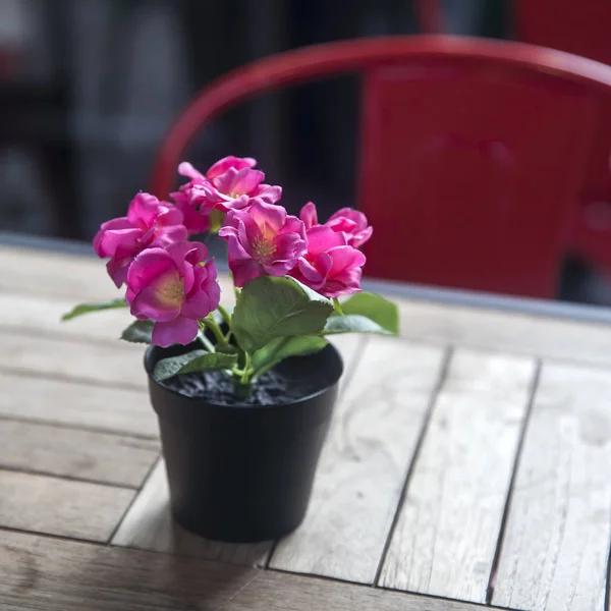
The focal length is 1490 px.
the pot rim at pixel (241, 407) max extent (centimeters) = 9.6
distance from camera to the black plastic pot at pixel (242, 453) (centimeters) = 76.3
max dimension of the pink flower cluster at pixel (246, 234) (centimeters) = 13.1
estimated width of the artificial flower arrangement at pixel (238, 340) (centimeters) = 16.7
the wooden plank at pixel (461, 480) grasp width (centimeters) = 5.4
